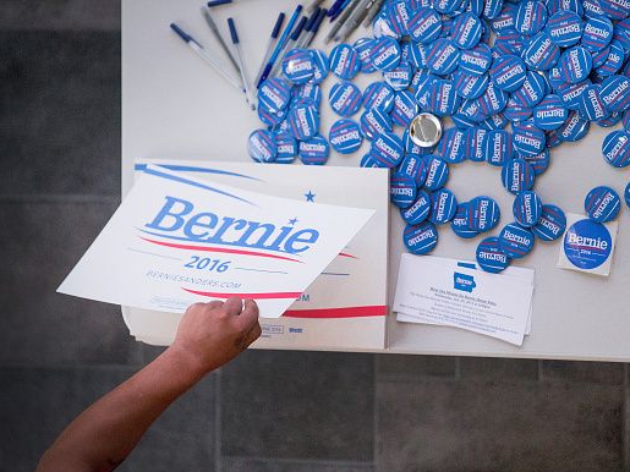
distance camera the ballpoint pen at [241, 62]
1.54 meters or so.
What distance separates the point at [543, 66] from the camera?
Estimated at 1.51 meters.
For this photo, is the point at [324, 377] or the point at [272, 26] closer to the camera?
The closer one is the point at [272, 26].
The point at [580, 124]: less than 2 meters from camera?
Yes.
